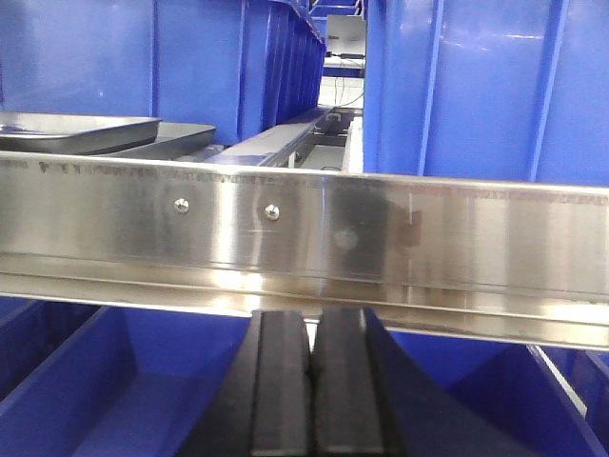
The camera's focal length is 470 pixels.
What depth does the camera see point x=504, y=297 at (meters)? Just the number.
0.273
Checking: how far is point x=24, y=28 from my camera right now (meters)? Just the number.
0.527
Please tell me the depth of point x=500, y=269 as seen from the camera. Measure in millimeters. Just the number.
268
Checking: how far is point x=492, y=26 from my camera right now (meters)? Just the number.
0.267
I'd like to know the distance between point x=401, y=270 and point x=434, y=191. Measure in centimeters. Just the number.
5.1
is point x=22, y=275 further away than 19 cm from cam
Yes
